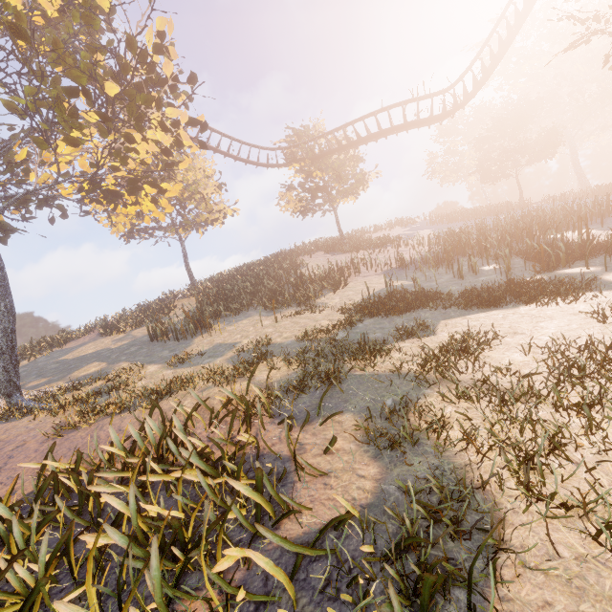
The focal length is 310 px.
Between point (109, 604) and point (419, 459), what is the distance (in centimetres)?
360

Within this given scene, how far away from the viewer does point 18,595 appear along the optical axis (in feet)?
10.1

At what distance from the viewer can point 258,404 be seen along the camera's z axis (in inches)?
215

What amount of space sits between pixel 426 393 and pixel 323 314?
26.1ft

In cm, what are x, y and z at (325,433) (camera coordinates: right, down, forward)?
(32, 208, 499)

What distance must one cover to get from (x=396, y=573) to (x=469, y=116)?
59.7 m

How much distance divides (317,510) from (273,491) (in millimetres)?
560

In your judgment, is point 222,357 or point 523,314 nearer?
point 523,314

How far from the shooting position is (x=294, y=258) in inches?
1097

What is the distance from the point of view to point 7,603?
3.08 metres

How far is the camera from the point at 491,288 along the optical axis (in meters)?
10.8

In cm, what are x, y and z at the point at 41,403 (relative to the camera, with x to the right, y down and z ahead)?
(-838, 308, 970)

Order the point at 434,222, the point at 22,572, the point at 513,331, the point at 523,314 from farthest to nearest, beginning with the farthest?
the point at 434,222, the point at 523,314, the point at 513,331, the point at 22,572

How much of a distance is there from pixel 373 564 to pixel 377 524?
345mm

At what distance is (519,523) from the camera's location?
9.30 feet

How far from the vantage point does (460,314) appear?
366 inches

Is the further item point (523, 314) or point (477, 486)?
point (523, 314)

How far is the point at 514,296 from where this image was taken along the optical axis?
9102 millimetres

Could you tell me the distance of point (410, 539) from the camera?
2.63m

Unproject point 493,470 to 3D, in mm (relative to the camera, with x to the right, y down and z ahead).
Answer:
(2147, 1885, 3496)

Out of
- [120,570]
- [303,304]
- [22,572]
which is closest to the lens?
[120,570]

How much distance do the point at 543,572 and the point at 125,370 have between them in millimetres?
12638

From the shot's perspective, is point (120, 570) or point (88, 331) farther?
point (88, 331)
